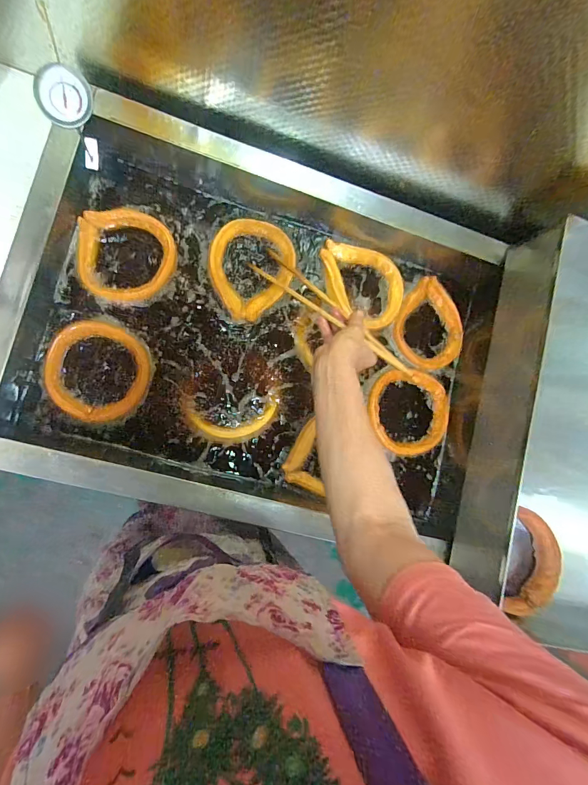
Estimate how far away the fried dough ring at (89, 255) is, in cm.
59.3
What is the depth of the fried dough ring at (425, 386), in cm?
65.7
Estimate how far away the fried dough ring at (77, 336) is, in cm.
57.5
